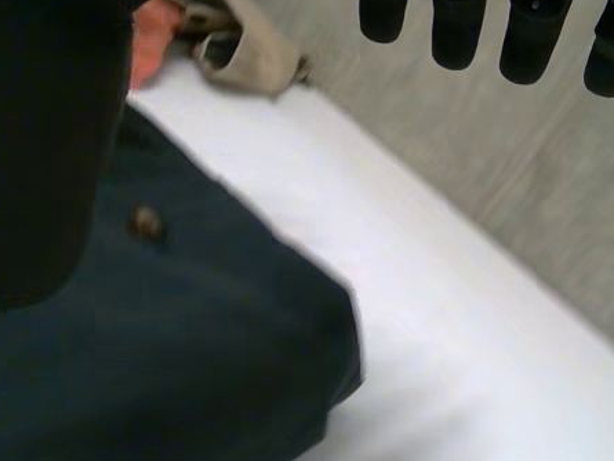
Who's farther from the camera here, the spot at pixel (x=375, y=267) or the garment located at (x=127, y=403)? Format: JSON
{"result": "spot at pixel (x=375, y=267)"}

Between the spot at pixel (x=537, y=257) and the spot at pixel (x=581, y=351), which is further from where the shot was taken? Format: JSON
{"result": "spot at pixel (x=537, y=257)"}

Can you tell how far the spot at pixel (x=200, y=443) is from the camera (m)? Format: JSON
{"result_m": 0.193}

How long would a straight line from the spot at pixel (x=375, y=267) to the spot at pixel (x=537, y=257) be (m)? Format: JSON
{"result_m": 0.287}

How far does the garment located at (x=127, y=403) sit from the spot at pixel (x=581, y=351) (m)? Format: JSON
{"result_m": 0.478}

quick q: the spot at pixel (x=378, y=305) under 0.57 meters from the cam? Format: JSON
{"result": true}

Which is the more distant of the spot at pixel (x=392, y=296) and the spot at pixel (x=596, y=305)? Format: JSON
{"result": "spot at pixel (x=596, y=305)"}

